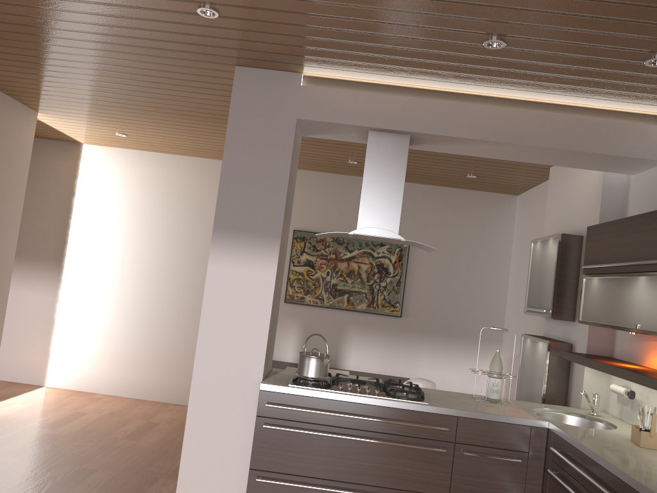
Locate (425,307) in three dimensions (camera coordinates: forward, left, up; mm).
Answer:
(6142, -1049, -661)

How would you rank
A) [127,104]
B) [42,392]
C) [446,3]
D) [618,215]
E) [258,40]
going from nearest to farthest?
[446,3] → [258,40] → [618,215] → [127,104] → [42,392]

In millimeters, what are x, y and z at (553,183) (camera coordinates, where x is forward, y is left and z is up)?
(4687, -1852, 515)

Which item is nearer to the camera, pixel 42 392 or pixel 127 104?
pixel 127 104

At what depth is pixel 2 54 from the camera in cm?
367

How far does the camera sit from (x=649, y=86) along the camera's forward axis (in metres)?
2.91

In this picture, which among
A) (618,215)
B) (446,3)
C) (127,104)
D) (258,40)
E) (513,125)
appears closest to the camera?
(446,3)

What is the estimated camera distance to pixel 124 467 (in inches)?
162

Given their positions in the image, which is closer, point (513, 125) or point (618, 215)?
point (513, 125)

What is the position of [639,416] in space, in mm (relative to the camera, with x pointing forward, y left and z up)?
(2788, -1526, -831)

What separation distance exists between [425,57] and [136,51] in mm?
1684

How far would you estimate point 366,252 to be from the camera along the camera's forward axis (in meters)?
6.19

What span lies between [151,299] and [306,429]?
362cm

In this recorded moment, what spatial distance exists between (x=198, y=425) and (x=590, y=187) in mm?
3002

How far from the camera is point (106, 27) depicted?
303 centimetres

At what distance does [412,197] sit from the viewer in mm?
6225

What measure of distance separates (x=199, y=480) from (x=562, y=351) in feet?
8.22

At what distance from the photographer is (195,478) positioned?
320 cm

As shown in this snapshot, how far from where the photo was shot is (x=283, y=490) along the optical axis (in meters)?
3.11

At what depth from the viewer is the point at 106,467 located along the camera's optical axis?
4071 millimetres

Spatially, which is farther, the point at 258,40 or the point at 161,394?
the point at 161,394

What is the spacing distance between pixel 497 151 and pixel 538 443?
5.59 feet

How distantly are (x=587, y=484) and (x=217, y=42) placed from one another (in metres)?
2.82
